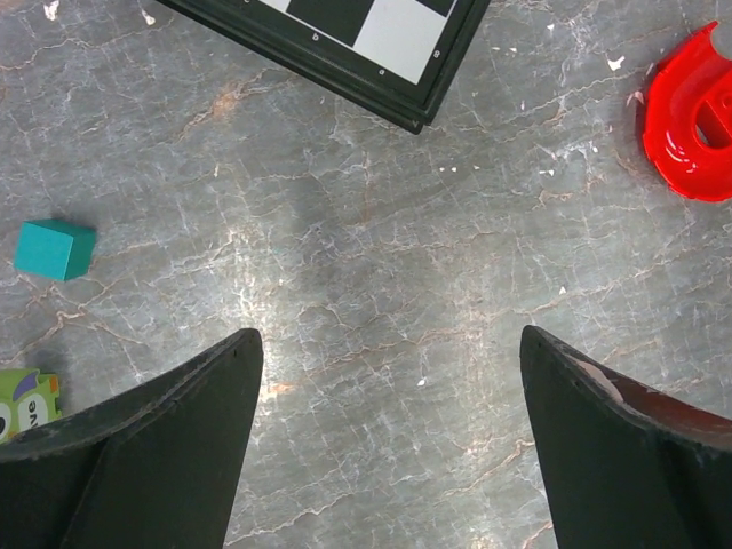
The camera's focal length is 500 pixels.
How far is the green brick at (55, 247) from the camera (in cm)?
26.3
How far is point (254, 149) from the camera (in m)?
0.278
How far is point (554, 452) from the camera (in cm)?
11.6
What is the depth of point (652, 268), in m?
0.320
